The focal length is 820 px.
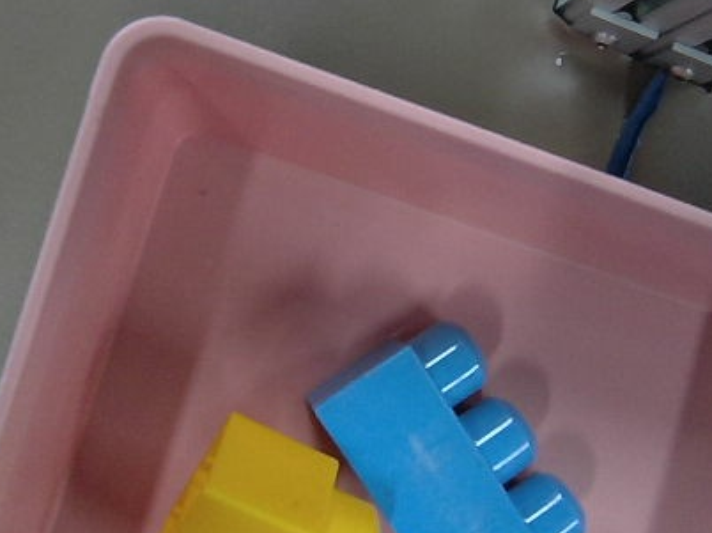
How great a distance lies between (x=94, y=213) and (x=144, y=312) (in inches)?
3.47

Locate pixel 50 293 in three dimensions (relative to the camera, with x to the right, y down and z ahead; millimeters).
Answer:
(-69, 6, 185)

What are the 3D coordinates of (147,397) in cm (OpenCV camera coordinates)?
(-7.2, 4.5, 28.4)

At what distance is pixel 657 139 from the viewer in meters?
0.309

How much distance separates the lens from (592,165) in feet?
1.003

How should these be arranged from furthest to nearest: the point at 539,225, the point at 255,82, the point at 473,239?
the point at 473,239
the point at 539,225
the point at 255,82

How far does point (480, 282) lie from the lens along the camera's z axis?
0.985ft

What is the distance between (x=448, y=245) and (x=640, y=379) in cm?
8.9

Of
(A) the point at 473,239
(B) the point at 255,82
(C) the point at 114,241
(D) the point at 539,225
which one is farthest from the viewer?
(A) the point at 473,239

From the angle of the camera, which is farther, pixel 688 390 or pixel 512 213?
pixel 688 390

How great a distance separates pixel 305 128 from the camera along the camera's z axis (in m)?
0.234

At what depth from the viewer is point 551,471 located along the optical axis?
1.008ft

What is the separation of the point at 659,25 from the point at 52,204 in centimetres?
21.3

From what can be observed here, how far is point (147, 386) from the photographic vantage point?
0.284 m

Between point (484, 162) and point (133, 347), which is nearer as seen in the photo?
point (484, 162)

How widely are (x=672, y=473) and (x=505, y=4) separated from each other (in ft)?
0.612

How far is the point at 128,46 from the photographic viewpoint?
0.590 ft

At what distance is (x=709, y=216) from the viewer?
0.203 metres

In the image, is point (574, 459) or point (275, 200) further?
point (574, 459)

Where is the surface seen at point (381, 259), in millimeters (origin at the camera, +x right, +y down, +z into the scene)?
(9, -3, 295)

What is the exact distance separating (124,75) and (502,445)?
0.555 ft

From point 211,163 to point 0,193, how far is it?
0.236 feet

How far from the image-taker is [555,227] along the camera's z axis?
0.262 metres
